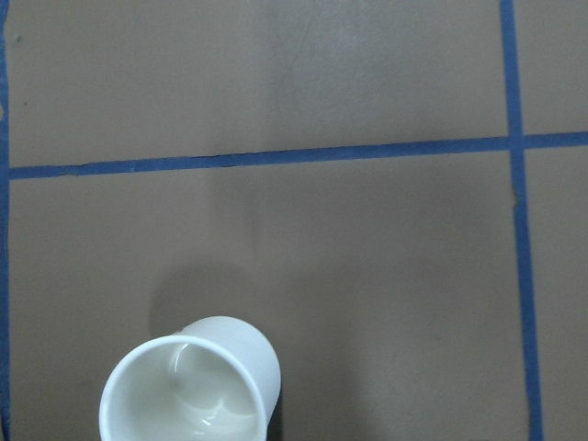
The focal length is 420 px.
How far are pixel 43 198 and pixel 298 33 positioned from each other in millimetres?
242

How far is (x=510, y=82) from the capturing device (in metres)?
0.306

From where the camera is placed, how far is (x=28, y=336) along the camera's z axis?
0.341 metres

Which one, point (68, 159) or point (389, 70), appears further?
point (68, 159)

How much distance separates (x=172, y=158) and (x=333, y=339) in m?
0.186

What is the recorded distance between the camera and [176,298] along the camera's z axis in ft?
1.078

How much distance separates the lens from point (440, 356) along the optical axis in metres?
0.305

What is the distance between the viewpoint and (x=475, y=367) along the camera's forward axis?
30.2 cm

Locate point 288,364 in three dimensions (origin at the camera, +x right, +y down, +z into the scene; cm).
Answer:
(-0.5, 10.8, 31.7)

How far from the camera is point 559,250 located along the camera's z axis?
0.299m

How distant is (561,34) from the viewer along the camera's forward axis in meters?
0.304

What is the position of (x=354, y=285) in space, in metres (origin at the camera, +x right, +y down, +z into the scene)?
(0.044, 0.049, 0.314)

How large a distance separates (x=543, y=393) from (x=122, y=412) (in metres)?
0.283

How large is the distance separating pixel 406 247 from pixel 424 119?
95mm

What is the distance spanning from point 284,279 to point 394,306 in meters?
0.083

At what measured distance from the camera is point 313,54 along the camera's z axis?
0.324 m

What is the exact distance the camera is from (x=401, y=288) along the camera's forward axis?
1.015 ft

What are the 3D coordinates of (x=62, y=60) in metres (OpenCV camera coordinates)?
(-0.190, -0.130, 0.347)

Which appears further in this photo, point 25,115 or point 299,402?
point 25,115

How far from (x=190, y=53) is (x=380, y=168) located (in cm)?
17.4

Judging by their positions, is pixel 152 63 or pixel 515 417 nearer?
pixel 515 417
